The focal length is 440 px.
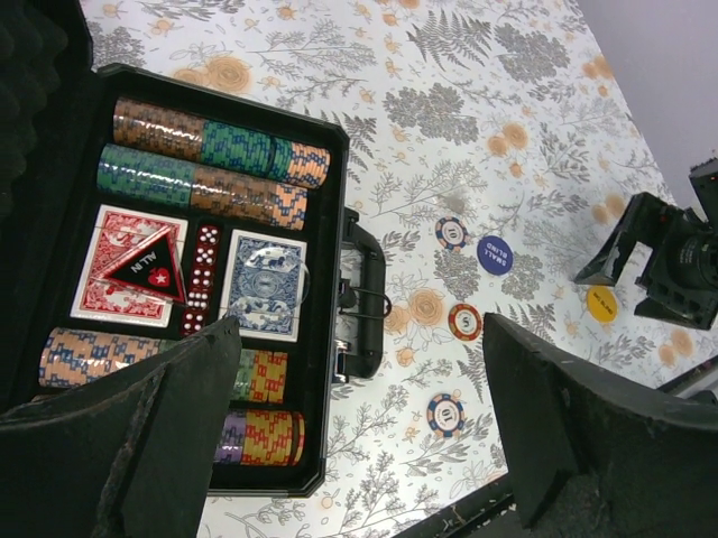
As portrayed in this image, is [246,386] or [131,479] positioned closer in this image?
[131,479]

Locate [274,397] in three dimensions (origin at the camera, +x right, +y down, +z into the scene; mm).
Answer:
(-70, 97, 334)

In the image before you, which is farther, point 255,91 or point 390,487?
point 255,91

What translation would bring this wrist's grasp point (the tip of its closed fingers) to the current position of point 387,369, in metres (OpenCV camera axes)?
(0.023, 0.074, 0.267)

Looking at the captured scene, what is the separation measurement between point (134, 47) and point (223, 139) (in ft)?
0.494

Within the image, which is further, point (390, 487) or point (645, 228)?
point (645, 228)

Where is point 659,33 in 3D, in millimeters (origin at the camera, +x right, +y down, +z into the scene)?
(466, -377, 691)

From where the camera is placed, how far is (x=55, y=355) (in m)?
0.283

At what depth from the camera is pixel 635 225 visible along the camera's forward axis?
0.456 m

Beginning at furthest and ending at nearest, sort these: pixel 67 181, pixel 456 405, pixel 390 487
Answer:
1. pixel 456 405
2. pixel 390 487
3. pixel 67 181

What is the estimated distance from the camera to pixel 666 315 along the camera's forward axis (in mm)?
497

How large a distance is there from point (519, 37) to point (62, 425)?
2.466 feet

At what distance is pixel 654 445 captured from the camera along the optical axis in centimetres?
6.1

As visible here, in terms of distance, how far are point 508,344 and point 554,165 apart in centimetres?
54.6

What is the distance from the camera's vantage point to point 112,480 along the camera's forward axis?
0.074 meters

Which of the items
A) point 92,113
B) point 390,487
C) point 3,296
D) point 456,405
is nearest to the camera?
point 3,296

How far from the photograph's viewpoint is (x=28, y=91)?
0.283m

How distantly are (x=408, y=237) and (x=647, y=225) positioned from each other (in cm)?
25.1

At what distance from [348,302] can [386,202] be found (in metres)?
0.134

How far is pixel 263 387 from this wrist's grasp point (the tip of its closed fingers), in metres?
0.206

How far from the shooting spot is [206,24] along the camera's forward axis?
457mm

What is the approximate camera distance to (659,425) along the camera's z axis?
2.37 inches

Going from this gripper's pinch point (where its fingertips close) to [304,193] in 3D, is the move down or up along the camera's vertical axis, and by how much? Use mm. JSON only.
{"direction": "up", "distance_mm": 87}

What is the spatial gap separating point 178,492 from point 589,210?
24.32 inches

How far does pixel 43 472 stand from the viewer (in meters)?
0.058

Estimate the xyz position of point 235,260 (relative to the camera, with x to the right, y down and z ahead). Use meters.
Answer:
(-0.109, -0.008, 0.367)

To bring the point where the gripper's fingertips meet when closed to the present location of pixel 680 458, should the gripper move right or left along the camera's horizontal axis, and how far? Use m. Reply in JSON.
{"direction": "right", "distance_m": 0.043}
